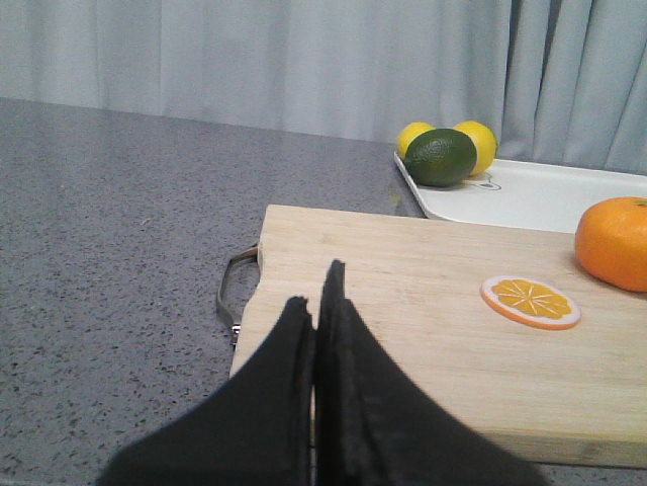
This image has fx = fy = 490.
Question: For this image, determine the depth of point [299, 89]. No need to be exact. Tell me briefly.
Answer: The camera is separated from point [299, 89] by 74 cm.

